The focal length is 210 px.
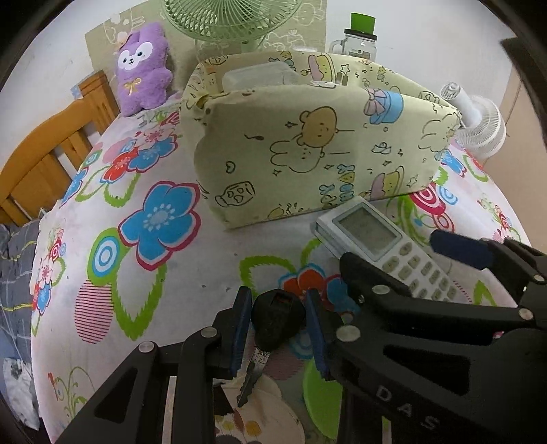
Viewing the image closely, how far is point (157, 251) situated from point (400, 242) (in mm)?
177

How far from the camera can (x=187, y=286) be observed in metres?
0.13

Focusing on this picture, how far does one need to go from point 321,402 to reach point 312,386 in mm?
12

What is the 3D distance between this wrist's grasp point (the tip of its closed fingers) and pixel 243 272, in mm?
26

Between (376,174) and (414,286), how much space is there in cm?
8.0

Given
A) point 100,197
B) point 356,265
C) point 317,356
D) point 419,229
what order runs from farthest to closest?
point 100,197 → point 419,229 → point 356,265 → point 317,356

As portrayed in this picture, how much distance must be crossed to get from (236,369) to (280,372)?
0.05m

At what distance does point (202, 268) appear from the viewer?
0.458ft

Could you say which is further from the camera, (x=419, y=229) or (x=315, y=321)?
(x=419, y=229)

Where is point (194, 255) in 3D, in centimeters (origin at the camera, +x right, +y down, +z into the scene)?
(-5.9, 1.2, 14.5)

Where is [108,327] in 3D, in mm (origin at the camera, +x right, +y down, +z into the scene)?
(-129, 69, 113)

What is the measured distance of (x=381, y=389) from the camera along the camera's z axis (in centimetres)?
4.0

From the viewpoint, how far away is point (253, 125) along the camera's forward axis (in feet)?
0.27

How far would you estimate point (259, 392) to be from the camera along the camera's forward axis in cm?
9.1

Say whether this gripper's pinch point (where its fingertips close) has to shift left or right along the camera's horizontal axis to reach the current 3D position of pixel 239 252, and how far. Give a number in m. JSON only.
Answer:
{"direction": "left", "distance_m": 0.025}

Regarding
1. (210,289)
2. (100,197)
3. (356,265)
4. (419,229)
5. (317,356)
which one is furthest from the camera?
(100,197)

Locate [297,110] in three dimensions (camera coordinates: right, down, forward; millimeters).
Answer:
(9, -56, 79)

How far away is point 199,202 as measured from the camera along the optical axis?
0.17 meters

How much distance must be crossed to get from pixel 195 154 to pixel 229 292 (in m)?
0.09

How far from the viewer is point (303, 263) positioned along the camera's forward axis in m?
0.14

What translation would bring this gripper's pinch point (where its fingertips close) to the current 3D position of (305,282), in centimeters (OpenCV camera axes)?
(1.9, -0.7, 0.3)

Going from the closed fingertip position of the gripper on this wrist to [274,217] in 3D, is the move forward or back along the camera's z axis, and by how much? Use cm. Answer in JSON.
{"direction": "forward", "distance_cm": 1.9}

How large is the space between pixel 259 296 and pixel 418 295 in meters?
0.09

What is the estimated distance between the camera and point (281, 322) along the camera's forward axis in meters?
0.11

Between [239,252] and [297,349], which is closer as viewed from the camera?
[297,349]

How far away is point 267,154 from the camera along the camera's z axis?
0.10m

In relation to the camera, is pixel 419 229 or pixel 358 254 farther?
pixel 419 229
